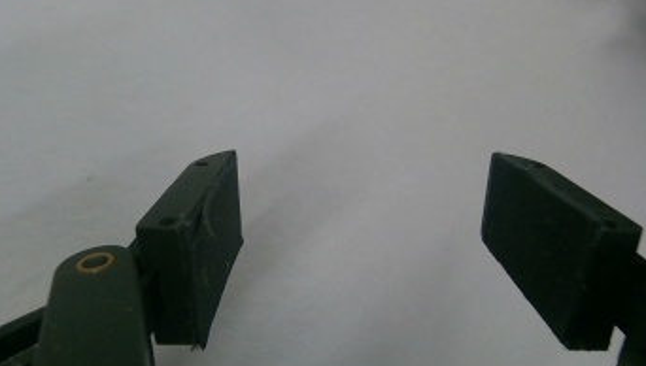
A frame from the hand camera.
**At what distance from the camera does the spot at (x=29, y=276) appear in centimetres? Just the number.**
11.4

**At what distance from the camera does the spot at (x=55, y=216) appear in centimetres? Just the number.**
12.2

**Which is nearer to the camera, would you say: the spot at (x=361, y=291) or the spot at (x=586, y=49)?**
spot at (x=361, y=291)

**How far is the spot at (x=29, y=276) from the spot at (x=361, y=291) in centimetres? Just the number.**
10.2

